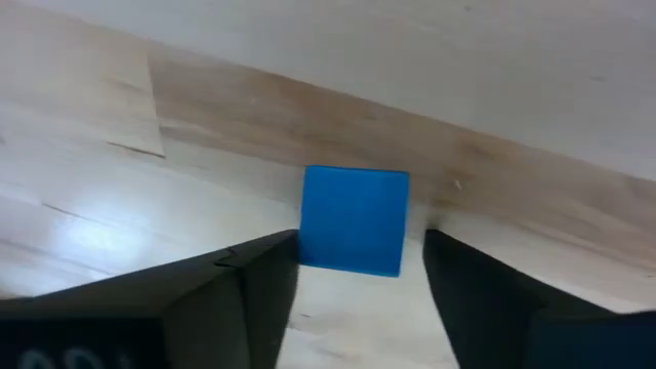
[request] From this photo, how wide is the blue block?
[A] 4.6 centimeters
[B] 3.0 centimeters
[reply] [B] 3.0 centimeters
